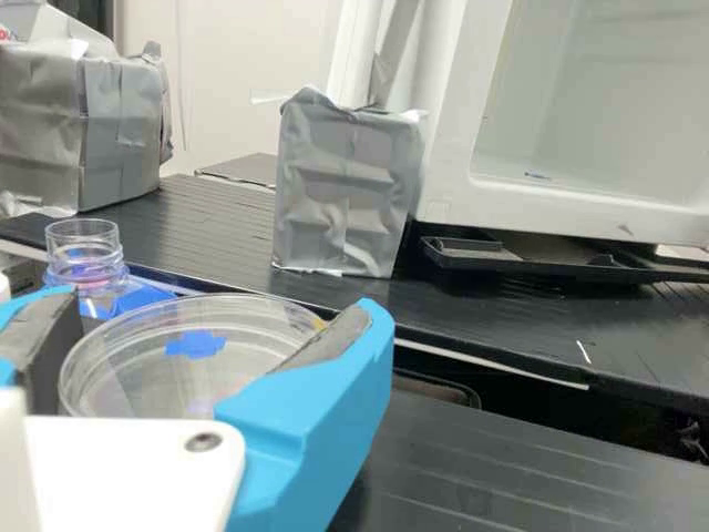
Q1. I'd like to know which is nearer the camera: pixel <509, 52> or pixel <226, 125>.
(1) pixel <226, 125>
(2) pixel <509, 52>
A1. (2)

Q2. How much more depth does pixel <245, 110> have than pixel <553, 274>?
(1) 97.7 cm
(2) 223.8 cm
(3) 64.5 cm
(4) 147.8 cm
A2. (1)

Q3. pixel <133, 297> further than 64 cm from cam
(1) Yes
(2) No
A3. (2)

Q4. Using depth, how far is pixel <133, 297> from pixel <661, 70>?
(1) 55.5 cm
(2) 89.0 cm
(3) 143.0 cm
A4. (1)

Q5. Can you estimate how far pixel <553, 274> is from pixel <305, 215>?
(1) 19.0 cm
(2) 10.2 cm
A5. (1)

Q6. Which one is closer up, pixel <305, 215> or pixel <661, 70>?
(1) pixel <305, 215>
(2) pixel <661, 70>
A6. (1)

